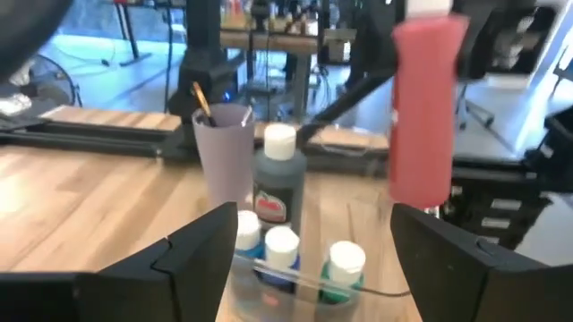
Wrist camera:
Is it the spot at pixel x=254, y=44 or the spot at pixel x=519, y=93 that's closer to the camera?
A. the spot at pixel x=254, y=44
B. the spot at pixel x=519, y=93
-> A.
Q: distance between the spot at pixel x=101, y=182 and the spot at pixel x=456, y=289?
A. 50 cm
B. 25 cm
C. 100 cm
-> A.
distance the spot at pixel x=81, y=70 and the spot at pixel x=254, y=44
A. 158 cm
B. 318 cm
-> B.
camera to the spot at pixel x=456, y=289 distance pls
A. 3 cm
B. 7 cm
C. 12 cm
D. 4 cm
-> B.
